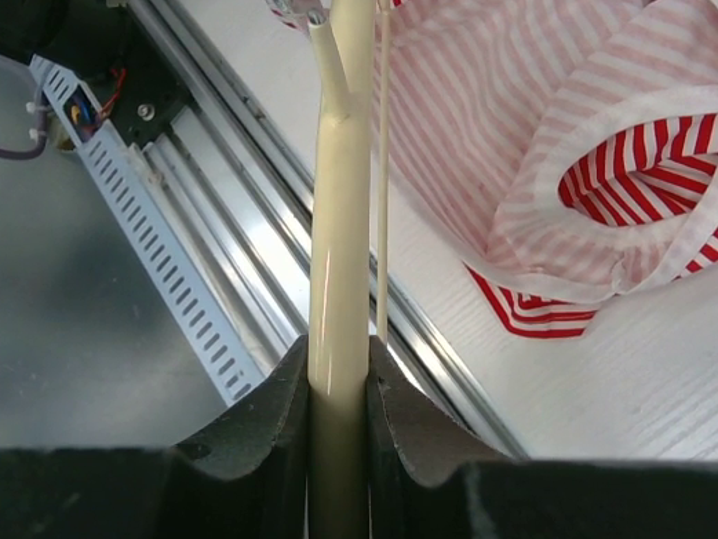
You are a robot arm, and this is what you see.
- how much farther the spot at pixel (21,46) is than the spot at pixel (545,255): 8.7 centimeters
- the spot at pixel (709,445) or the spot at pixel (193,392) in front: The spot at pixel (709,445)
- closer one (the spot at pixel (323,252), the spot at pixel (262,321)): The spot at pixel (323,252)
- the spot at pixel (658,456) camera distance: 27.7 centimeters
